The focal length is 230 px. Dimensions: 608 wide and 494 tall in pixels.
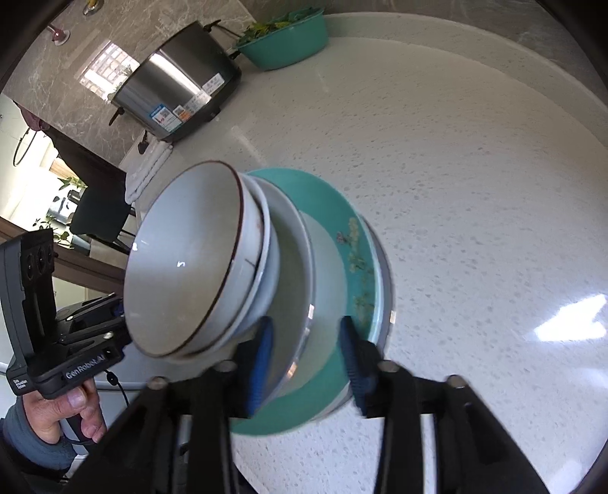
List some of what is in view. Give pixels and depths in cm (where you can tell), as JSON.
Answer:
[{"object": "white deep plate", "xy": [292, 281]}, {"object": "bowls", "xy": [186, 266], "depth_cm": 13.6}]

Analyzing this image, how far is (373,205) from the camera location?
0.181 meters

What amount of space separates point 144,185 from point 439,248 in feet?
1.681

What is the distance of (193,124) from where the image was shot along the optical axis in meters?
0.345

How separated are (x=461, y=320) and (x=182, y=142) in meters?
0.516

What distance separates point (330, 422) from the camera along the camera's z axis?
0.466ft

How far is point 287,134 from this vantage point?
24.9 centimetres

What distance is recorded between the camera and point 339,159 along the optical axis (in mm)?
210

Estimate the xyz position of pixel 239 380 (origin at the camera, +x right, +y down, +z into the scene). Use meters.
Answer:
(-0.023, 0.042, 0.072)

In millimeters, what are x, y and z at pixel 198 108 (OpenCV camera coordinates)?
(-188, -274, 318)

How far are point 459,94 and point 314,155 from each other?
0.684 feet

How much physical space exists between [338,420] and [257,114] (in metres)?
0.383

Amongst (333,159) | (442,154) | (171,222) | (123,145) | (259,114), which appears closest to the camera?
(171,222)

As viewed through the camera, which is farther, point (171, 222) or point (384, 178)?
point (384, 178)

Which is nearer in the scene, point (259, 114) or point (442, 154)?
point (442, 154)

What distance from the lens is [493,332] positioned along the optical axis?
119 mm

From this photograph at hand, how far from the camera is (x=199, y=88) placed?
0.940 ft

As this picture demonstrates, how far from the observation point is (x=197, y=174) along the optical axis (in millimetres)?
125
